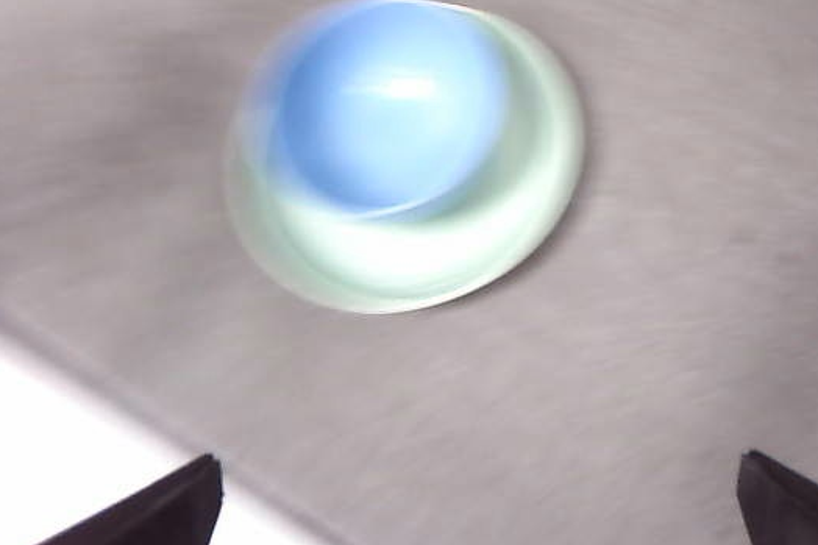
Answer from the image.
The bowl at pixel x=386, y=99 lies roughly 34.7 cm from the fingertips.
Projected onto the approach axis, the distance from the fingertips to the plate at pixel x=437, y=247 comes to 28.9 cm.
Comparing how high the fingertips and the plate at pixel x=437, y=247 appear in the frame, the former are lower.
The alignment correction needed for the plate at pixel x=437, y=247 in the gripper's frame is 2.4 cm left and 4.3 cm down.
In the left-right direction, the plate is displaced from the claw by 2.4 cm left.
